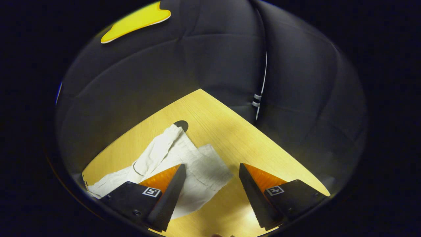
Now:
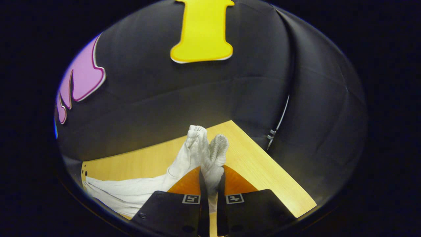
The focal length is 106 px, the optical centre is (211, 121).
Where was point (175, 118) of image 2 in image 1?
[129, 98]
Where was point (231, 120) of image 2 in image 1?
[200, 89]
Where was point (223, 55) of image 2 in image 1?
[159, 18]
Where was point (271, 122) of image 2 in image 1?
[253, 86]
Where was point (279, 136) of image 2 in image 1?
[267, 101]
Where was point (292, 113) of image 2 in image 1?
[275, 70]
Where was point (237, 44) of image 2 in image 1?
[179, 7]
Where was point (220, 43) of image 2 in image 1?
[154, 11]
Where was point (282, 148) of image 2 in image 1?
[273, 116]
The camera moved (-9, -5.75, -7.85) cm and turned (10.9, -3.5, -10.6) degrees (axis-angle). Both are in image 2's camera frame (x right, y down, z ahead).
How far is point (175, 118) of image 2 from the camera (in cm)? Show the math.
Same point in image 1: (129, 98)
Lens distortion: too large to triangulate
Depth: about 33.5 cm
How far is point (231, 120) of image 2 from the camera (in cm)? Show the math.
Same point in image 1: (200, 89)
Lens distortion: too large to triangulate
Depth: about 47.4 cm
